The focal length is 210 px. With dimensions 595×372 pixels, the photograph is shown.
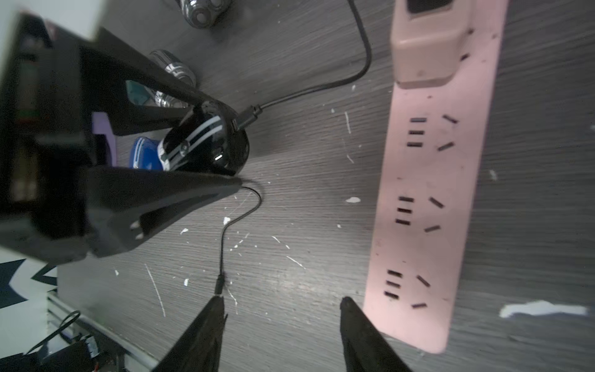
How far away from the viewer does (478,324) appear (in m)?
0.13

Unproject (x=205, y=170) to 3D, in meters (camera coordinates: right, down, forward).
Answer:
(-0.050, -0.010, 0.129)

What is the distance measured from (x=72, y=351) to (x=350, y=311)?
53.6 centimetres

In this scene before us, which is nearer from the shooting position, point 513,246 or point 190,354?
point 190,354

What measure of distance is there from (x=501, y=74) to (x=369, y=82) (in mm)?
73

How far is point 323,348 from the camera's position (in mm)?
178

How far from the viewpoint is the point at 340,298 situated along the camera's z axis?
170 millimetres

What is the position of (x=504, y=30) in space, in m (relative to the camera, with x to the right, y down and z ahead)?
(0.125, -0.084, 0.119)

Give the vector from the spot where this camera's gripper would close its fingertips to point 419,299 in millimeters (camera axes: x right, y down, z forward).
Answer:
(76, 9, 24)

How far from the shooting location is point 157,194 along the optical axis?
3.84 inches

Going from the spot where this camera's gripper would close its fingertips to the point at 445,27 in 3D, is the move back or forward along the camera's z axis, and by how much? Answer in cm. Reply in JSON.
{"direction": "back", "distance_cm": 1.8}

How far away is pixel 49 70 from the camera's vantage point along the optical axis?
0.292ft

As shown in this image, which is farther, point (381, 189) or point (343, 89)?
point (343, 89)

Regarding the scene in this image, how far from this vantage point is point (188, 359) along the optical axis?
2.46 inches

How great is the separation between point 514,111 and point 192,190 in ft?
0.60

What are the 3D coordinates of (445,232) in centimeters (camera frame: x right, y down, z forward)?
(8.7, 2.3, 11.3)

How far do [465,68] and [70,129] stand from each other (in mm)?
188

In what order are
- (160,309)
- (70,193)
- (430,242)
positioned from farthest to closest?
(160,309) > (430,242) > (70,193)

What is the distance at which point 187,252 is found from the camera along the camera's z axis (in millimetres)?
268

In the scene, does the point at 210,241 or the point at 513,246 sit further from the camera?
the point at 210,241

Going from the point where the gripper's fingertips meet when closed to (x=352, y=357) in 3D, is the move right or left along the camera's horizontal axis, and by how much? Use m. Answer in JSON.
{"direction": "right", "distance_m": 0.024}

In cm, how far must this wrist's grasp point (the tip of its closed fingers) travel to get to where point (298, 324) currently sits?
11.5

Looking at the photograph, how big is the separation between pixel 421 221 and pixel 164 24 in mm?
371

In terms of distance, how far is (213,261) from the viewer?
244 mm

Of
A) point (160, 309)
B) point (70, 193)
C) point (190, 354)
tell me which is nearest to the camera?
point (190, 354)

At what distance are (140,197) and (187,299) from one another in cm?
23.1

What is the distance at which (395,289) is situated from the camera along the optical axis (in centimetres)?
12.6
